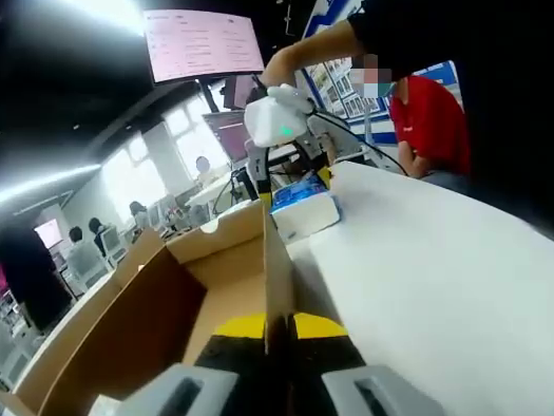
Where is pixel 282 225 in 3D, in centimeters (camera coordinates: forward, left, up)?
(32.4, -0.8, -2.5)

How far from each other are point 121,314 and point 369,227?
0.301 metres

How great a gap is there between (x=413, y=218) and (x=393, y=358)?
187 millimetres

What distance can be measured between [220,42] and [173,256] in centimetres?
88.7

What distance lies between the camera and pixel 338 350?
0.068 meters

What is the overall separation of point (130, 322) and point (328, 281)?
8.09 inches

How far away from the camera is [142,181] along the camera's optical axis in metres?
3.583

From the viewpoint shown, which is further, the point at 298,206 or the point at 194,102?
the point at 194,102

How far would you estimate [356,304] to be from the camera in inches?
6.64

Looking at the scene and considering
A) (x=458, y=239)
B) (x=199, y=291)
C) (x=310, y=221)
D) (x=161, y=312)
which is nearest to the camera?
(x=458, y=239)

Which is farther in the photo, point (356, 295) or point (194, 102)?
point (194, 102)

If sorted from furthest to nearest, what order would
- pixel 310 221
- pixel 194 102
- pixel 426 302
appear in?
pixel 194 102
pixel 310 221
pixel 426 302

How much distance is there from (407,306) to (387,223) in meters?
0.141

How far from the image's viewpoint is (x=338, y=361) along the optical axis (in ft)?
0.200

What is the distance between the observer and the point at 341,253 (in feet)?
0.818

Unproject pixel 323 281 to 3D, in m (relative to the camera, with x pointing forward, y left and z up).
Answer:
(0.218, -0.048, -0.076)

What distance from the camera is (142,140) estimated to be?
11.327 ft

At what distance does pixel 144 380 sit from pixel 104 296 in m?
0.201

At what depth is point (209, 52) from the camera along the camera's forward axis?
27.15 inches

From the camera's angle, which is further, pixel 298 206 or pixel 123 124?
pixel 123 124

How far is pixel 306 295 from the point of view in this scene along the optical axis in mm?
209

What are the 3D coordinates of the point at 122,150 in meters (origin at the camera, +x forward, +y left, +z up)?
(3.390, 2.924, 1.130)

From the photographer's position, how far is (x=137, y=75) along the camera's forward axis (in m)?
2.128
